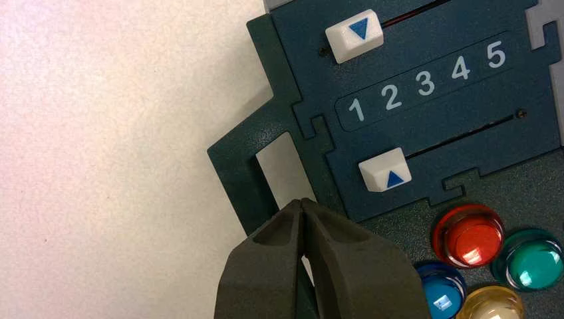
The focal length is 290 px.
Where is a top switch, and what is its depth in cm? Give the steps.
Pixel: (355, 36)
Edges: (331, 46), (380, 25)
Apparent span = √((380 − 331)² + (46 − 25)²) = 53 px
Real span ≈ 1.8 cm
Depth = focal length × real span / apparent span = 290 × 1.8 / 53 = 9.8 cm
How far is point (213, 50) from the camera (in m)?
0.186
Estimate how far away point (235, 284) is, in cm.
7.1
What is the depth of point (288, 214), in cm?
11.4
